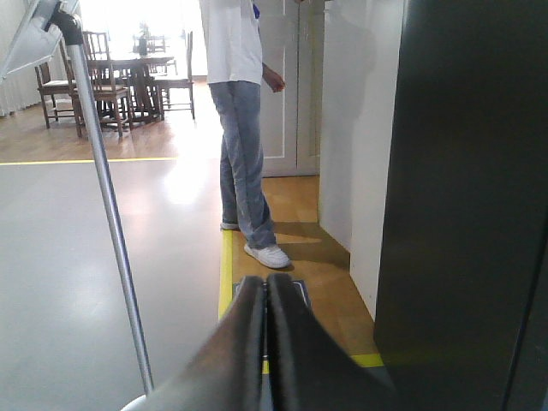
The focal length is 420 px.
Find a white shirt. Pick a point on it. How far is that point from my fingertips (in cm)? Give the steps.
Where the fingertips would meet: pixel (265, 292), depth ≈ 12.0 cm
White shirt: pixel (231, 25), depth ≈ 169.6 cm
Ahead = object depth − fingertip depth = 169.6 − 12.0 = 157.6 cm
Right of the fingertips ≈ -13.2 cm
Down from the fingertips ≈ -67.5 cm
Straight-line distance = √(ahead² + right² + down²) = √(157.6² + (-13.2)² + (-67.5)²) = 172.0 cm
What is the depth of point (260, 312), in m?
0.092
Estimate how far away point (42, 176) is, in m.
3.250
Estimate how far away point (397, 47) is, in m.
1.233
